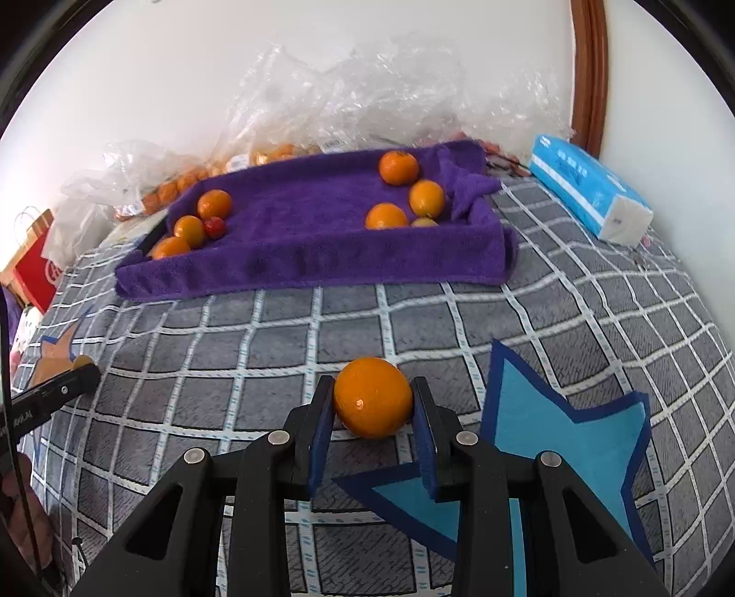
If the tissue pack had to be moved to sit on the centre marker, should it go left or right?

left

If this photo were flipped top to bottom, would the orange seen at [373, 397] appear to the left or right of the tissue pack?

left

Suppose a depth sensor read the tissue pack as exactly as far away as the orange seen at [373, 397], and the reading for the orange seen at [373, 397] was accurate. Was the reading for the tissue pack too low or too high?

too low

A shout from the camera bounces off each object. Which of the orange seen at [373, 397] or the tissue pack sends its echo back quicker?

the orange

